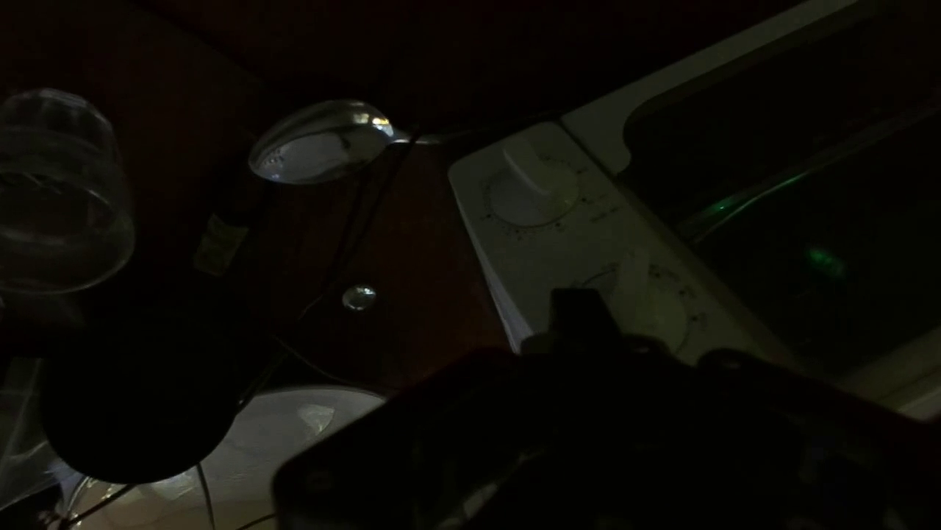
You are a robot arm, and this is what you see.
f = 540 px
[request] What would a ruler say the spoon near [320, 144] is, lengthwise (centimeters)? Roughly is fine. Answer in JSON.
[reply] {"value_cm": 6}
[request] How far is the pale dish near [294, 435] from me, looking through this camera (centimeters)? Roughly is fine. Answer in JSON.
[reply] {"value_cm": 40}
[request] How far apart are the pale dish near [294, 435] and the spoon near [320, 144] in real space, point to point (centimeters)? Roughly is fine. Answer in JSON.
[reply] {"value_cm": 26}
